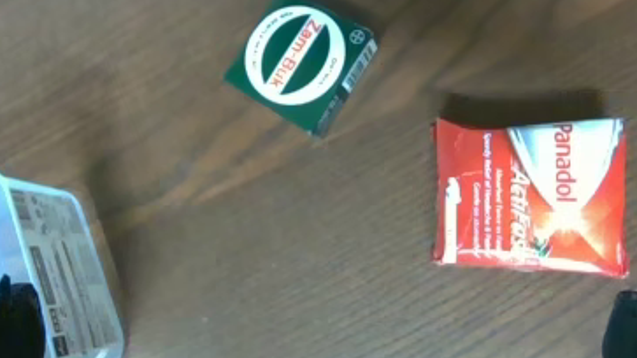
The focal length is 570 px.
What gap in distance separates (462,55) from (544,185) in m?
0.09

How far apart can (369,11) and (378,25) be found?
0.01 metres

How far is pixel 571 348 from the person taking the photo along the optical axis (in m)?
0.28

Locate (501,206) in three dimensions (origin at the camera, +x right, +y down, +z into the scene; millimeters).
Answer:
(82, 12, 258)

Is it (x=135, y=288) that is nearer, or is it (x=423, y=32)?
(x=423, y=32)

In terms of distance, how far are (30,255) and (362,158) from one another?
17.4 cm

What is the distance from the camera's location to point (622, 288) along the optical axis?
0.27 meters

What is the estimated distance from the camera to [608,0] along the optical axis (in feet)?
0.95

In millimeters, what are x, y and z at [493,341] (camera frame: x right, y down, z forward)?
(86, 79, 285)

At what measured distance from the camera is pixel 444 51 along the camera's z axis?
309 millimetres

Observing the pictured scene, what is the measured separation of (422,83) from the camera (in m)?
0.31

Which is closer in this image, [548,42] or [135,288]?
[548,42]

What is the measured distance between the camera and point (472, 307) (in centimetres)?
29.0

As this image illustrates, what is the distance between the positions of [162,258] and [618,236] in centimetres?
23.8

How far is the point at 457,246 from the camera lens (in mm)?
262

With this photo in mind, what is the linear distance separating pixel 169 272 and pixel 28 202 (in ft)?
0.28

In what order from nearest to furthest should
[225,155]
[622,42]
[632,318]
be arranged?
1. [632,318]
2. [622,42]
3. [225,155]

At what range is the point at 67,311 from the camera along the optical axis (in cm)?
29.1

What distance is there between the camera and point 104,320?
320 mm

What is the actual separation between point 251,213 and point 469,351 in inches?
5.30

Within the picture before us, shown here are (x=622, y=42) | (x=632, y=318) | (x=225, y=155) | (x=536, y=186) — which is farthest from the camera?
(x=225, y=155)

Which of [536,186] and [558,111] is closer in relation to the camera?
[536,186]

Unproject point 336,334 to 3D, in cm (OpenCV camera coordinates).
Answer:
(0.9, 8.0, 30.5)
